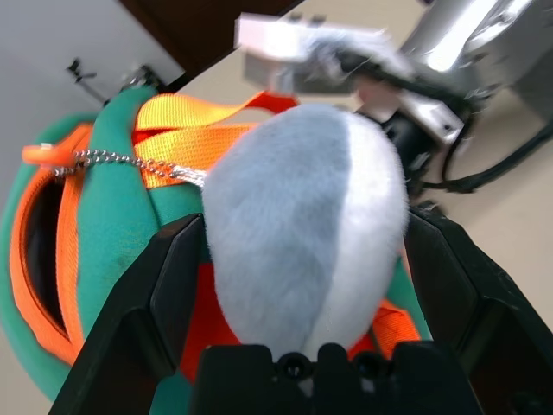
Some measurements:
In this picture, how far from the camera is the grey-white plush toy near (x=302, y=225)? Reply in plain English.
9.5 centimetres or so.
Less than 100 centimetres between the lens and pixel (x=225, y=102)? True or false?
True.
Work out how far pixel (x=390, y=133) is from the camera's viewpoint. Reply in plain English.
Close to 17.2 centimetres.
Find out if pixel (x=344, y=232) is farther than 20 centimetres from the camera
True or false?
False.
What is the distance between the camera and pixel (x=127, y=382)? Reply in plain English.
Roughly 7.2 centimetres from the viewpoint.
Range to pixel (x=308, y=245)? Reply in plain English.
I'd say 9.3 centimetres.
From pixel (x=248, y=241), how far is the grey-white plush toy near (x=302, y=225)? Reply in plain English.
1.6 centimetres or so.
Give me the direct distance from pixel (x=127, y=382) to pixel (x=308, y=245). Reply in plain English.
My estimate is 5.3 centimetres.
